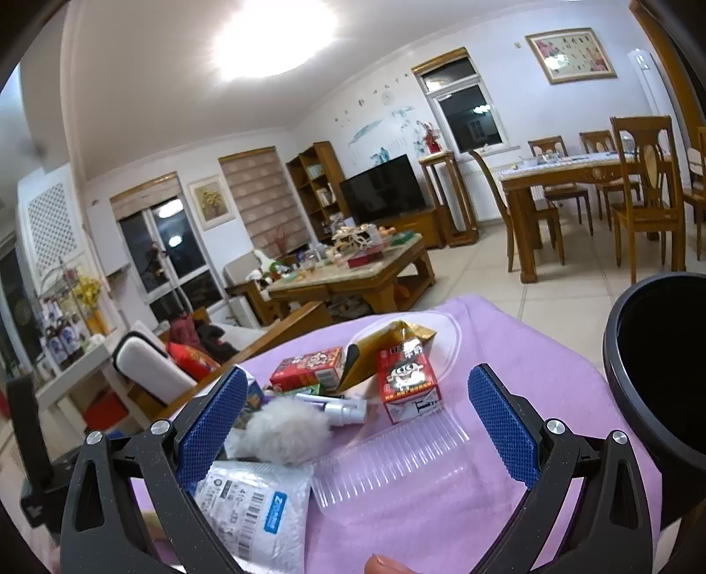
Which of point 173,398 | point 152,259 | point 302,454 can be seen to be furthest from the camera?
point 152,259

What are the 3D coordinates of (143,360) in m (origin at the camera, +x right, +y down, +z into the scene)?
(-0.800, 0.241, 0.782)

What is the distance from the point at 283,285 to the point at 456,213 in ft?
7.477

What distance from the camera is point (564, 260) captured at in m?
1.745

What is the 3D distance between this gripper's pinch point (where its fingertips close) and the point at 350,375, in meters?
0.145

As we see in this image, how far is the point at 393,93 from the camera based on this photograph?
3.032 meters

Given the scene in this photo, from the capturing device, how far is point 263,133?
4015 millimetres

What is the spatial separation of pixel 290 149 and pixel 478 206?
3394 millimetres

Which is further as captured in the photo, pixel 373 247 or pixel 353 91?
pixel 353 91

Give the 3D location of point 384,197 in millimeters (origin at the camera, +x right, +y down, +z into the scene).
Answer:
(406, -1351, 3580)

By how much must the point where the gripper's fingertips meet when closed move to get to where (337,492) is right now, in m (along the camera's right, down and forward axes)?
(-0.013, 0.093, 0.017)

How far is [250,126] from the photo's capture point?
3659mm

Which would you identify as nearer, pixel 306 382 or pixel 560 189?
pixel 306 382

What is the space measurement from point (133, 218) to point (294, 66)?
2.824m

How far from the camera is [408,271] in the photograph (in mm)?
2598

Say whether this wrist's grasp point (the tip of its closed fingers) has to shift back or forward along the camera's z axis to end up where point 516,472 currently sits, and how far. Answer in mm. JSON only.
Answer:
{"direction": "back", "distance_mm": 69}

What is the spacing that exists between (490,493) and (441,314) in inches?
9.80

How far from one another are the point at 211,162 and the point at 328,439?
14.636 ft

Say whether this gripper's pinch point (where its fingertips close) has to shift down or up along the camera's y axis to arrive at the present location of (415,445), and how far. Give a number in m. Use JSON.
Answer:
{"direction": "down", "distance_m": 0.064}

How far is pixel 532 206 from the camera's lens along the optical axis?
78.90 inches

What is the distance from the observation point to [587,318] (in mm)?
1101

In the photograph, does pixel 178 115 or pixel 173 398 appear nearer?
pixel 173 398

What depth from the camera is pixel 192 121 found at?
2.620 metres

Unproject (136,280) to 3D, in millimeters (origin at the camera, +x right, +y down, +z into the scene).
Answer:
(-2854, -209, 2727)

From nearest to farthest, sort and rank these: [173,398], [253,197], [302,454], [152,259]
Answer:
[302,454] → [173,398] → [152,259] → [253,197]

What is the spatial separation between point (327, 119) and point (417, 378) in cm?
471.3

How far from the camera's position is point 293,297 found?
2390 millimetres
